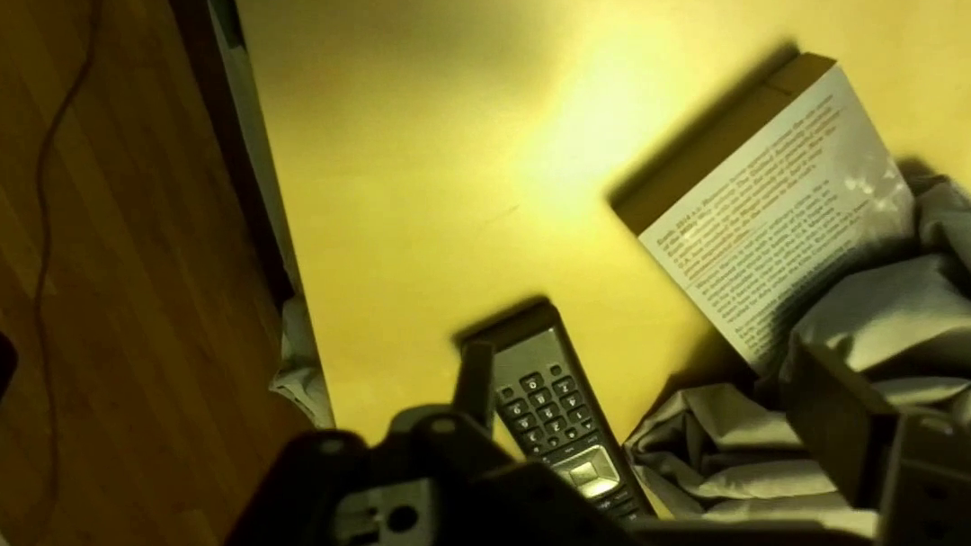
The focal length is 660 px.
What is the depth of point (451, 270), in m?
0.312
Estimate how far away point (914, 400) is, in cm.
27.7
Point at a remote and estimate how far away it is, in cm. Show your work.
Position in the image: (546, 405)
Edge pixels: (518, 444), (598, 406)
Span in pixels = sqrt((598 - 518)^2 + (444 - 406)^2) = 89 px
Actual span: about 4.5 cm
Distance from the camera = focal length * actual span / span in pixels = 660 * 4.5 / 89 = 33.4 cm
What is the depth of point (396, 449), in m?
0.120
